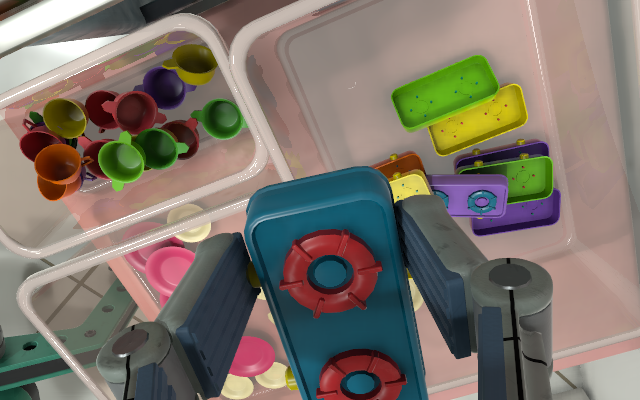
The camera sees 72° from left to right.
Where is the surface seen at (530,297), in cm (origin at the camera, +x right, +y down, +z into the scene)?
(3.8, 1.8, 8.0)

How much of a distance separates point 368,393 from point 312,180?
75 mm

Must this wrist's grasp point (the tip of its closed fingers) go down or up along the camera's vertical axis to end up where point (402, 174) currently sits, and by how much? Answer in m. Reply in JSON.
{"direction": "up", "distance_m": 0.043}

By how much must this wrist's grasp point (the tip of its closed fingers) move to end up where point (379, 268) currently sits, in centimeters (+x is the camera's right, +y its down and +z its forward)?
(1.5, 0.0, -0.6)

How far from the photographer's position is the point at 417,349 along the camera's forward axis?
13.7 centimetres

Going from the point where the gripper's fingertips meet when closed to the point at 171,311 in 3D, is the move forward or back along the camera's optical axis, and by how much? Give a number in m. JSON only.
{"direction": "back", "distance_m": 0.024}

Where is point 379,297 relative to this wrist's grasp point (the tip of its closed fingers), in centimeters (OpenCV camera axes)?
(1.6, 1.0, 0.4)

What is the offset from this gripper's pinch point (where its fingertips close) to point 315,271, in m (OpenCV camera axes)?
(-0.003, 0.001, -0.002)

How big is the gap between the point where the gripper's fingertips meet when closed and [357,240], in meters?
0.014

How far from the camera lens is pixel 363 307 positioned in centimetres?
12.5

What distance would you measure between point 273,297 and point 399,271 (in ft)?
0.122

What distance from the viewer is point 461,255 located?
9.6 cm

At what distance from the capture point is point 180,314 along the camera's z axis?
10.0 centimetres

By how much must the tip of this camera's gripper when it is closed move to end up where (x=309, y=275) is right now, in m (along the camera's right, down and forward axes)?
(-0.004, 0.003, 0.000)

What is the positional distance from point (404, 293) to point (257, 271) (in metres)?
0.043

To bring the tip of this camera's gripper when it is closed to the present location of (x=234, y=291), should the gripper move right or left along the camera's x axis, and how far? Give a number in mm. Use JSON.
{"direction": "left", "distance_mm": 25}

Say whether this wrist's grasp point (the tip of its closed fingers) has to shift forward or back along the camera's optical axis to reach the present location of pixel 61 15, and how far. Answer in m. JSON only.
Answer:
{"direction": "forward", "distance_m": 0.055}

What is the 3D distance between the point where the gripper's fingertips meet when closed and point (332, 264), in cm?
0.4

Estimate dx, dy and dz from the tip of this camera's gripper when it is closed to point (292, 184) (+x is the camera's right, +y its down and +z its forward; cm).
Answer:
(-0.9, -2.3, 0.1)

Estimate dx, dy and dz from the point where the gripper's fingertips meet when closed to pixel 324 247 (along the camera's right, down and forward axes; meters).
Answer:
(0.000, -0.006, -0.008)
